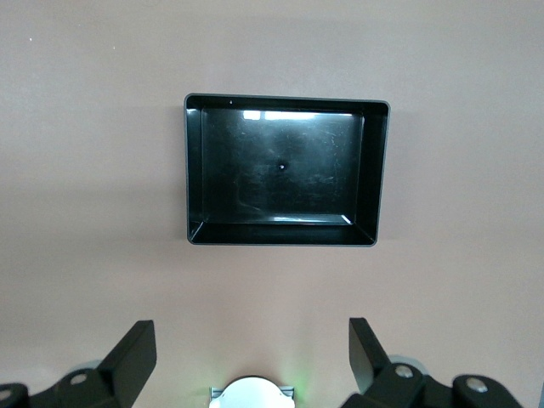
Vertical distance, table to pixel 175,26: 0 cm
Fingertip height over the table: 48 cm
